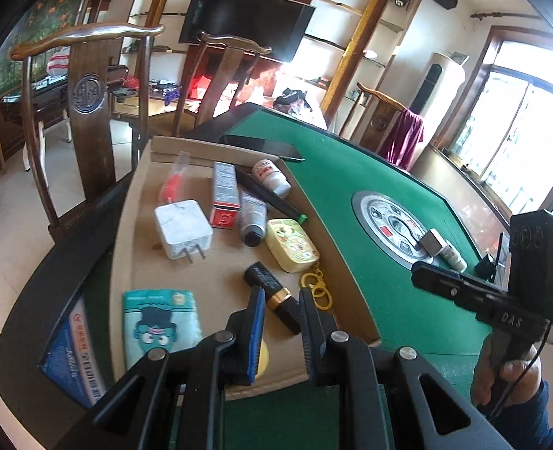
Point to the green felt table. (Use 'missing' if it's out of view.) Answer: (376, 186)
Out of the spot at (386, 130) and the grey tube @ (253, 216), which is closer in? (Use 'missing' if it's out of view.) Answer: grey tube @ (253, 216)
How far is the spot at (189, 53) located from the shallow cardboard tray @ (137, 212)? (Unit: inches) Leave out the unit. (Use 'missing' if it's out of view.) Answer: 103.3
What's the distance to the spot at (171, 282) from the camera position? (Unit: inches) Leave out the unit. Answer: 6.9
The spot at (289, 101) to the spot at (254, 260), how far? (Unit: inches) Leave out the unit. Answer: 76.7
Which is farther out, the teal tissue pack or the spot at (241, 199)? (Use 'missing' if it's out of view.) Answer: spot at (241, 199)
